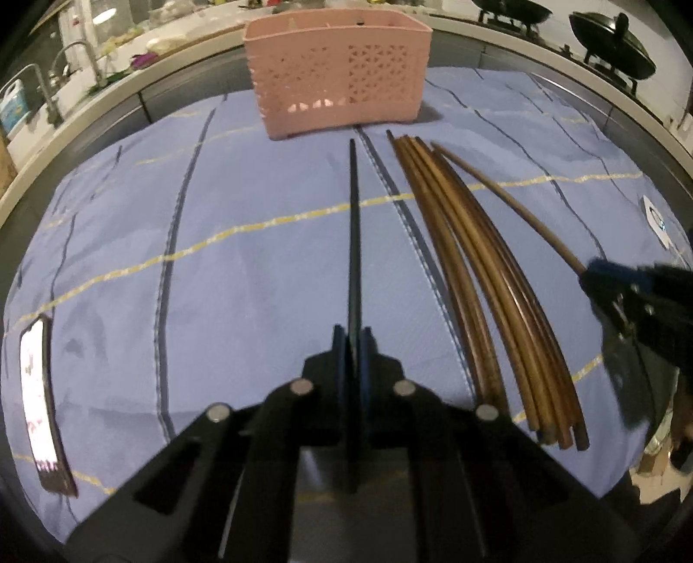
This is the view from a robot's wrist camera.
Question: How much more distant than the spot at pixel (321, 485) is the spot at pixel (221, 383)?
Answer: 2.1 cm.

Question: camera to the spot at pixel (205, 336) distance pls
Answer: 12.6 cm.

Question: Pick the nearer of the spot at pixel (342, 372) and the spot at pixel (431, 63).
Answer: The spot at pixel (342, 372).

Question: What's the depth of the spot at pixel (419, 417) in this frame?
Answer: 6.6 cm.

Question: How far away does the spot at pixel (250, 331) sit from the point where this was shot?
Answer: 12.9 cm.

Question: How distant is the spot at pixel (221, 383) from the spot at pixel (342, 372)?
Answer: 7.0 cm.

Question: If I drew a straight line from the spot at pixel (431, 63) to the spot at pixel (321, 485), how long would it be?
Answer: 94.0 cm.

